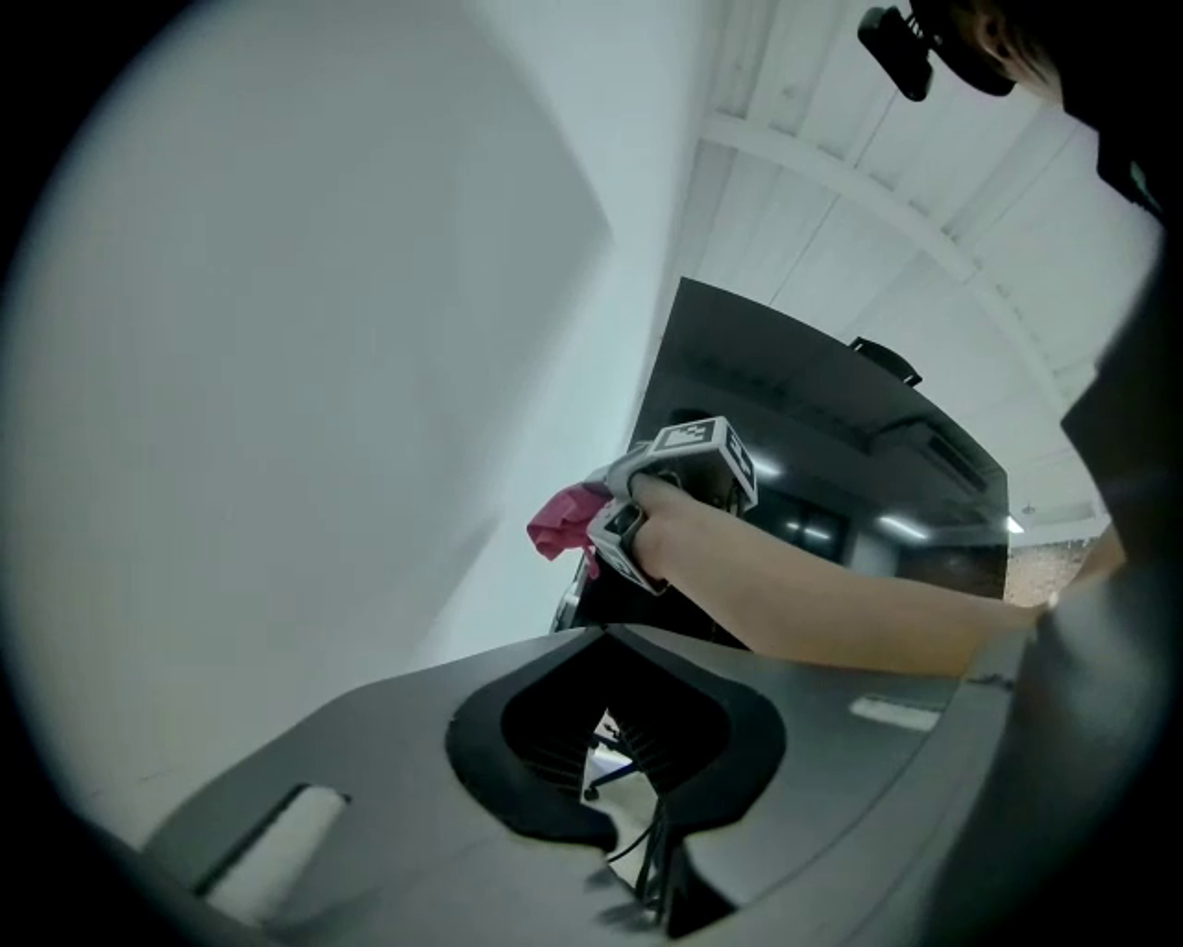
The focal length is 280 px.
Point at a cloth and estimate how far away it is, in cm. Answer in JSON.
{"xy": [557, 528], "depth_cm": 30.8}
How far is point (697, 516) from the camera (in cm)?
19.4
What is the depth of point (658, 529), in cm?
20.6
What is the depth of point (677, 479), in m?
0.247
